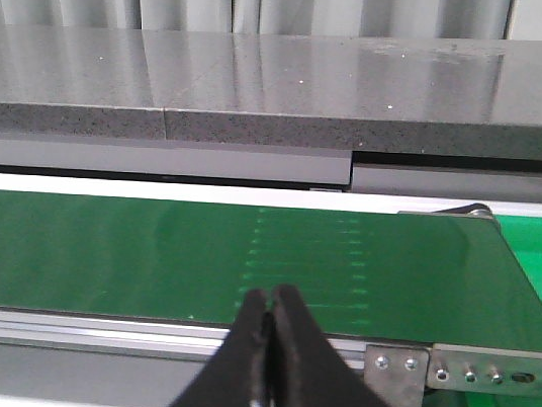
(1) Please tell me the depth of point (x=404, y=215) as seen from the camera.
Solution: I'd estimate 40.4cm.
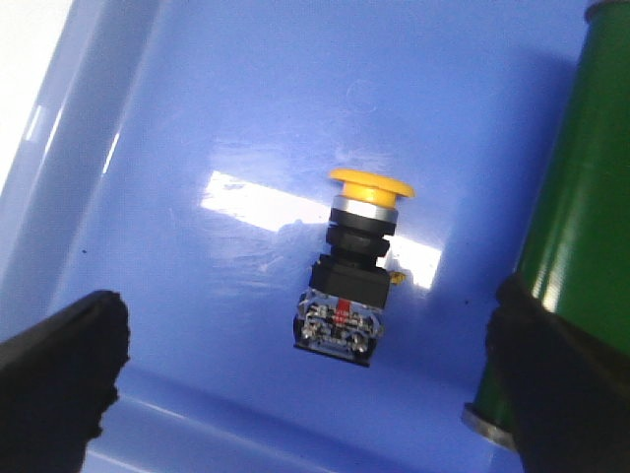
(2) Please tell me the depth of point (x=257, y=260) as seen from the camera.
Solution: I'd estimate 23.1cm.
